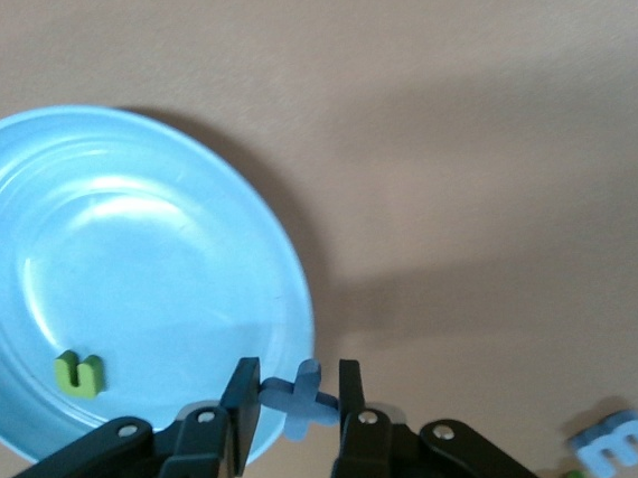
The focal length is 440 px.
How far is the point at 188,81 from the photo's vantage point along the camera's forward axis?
0.197 meters

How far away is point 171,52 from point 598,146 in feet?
0.634

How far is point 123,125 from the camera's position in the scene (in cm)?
19.3

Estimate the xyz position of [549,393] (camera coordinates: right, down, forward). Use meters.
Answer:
(0.118, 0.079, 0.220)

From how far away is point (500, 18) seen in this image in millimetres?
177

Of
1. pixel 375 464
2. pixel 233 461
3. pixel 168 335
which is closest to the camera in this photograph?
pixel 375 464

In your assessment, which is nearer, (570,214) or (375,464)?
(375,464)

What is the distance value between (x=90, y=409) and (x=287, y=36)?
0.224 metres

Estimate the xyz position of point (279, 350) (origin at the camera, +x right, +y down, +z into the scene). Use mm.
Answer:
(-19, 55, 214)

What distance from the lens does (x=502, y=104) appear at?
186 millimetres

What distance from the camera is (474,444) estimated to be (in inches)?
4.09

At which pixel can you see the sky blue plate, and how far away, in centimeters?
(132,242), 21.6 centimeters

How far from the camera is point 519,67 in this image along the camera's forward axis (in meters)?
0.181

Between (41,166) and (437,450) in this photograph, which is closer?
(437,450)

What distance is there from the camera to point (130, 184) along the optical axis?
8.19 inches

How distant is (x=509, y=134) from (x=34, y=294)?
0.251m

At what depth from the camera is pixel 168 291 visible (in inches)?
8.71
